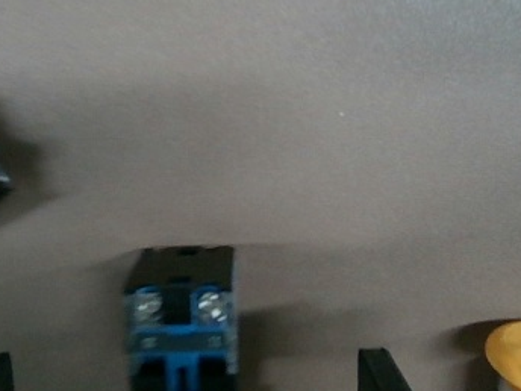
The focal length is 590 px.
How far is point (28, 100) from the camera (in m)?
0.181
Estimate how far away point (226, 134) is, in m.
0.180
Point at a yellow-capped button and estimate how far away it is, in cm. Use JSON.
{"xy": [184, 350], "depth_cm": 15.5}
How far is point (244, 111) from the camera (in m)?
0.179
